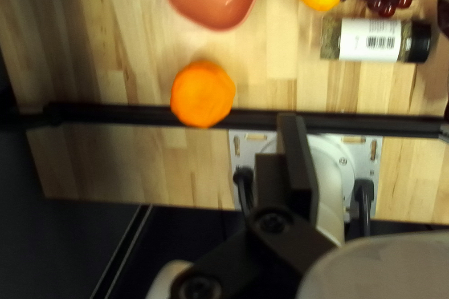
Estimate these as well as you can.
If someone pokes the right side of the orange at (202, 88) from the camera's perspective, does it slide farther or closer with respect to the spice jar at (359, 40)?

farther

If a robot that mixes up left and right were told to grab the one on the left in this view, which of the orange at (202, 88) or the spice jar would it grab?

the spice jar

